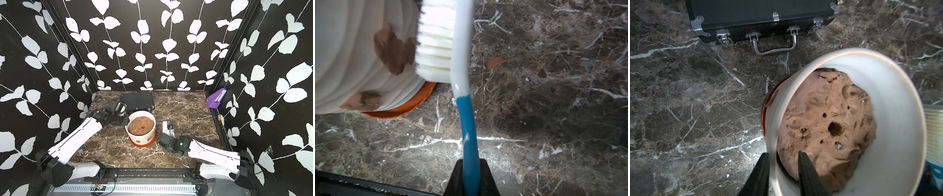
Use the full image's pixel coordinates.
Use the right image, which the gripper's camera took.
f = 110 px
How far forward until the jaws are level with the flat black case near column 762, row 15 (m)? 0.192
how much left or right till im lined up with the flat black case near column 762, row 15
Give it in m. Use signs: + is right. -0.041
